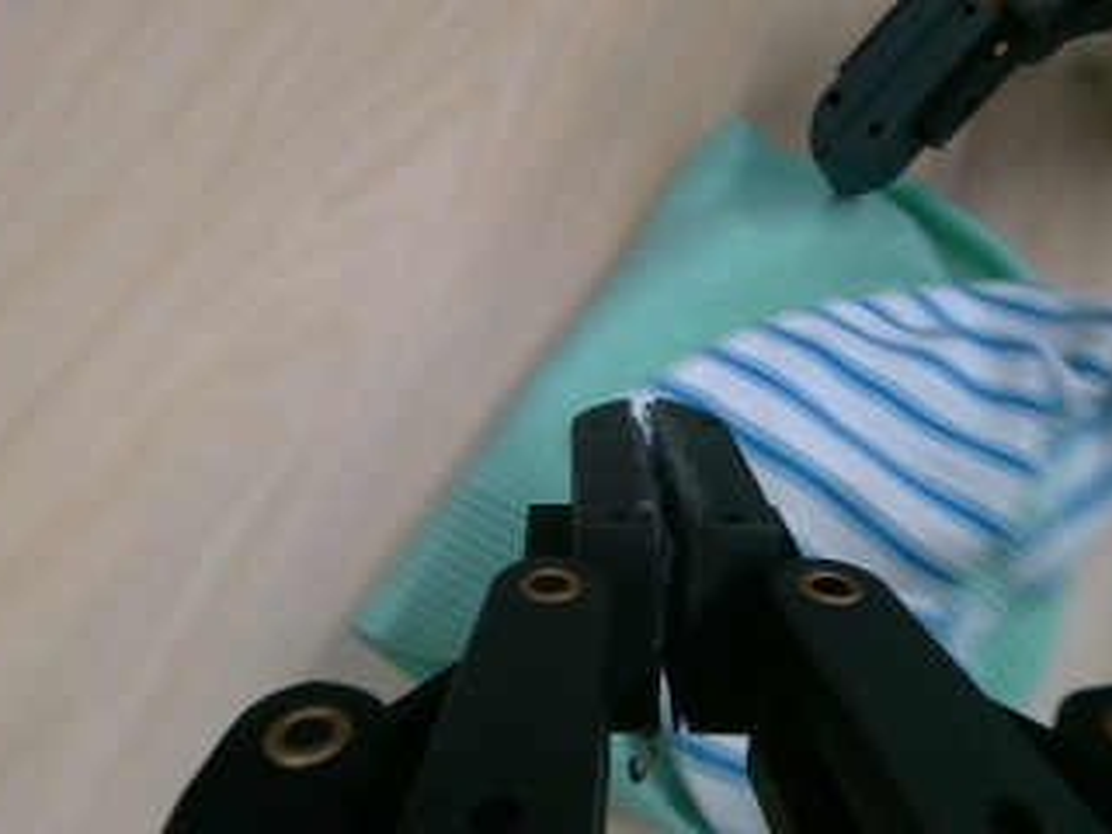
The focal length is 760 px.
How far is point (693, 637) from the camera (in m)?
0.08
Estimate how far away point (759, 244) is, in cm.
20.7
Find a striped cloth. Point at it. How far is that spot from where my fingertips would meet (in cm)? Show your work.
Where the fingertips would meet: at (641, 467), depth ~ 11.4 cm
Striped cloth: at (943, 411), depth ~ 18.1 cm
Forward = object depth - fingertip depth = 18.1 - 11.4 = 6.7 cm
Right of the fingertips ~ 7.9 cm
Down from the fingertips ~ -0.9 cm
Distance = sqrt(forward**2 + right**2 + down**2) = sqrt(6.7**2 + 7.9**2 + (-0.9)**2) = 10.4 cm
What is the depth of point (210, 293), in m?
0.20
